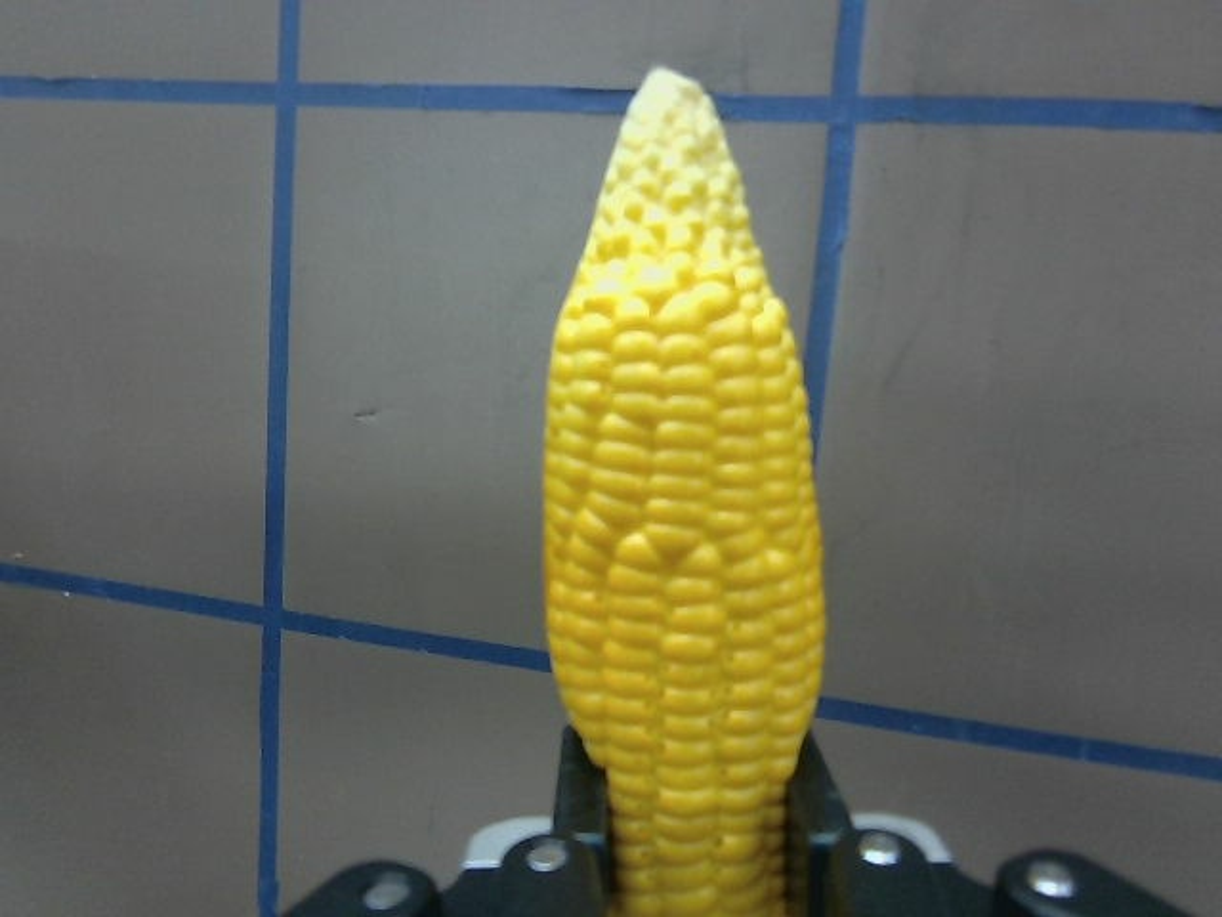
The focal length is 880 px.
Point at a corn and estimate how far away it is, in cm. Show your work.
Location: (680, 520)
Edge pixels: (545, 492), (814, 492)
Apparent size = 814 − 545 = 269 px
True size ≈ 4.0 cm
Depth = focal length × true size ÷ apparent size = 880 × 4.0 ÷ 269 = 13.1 cm
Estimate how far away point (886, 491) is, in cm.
35.0
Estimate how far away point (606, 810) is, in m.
0.132
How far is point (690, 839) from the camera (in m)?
0.131
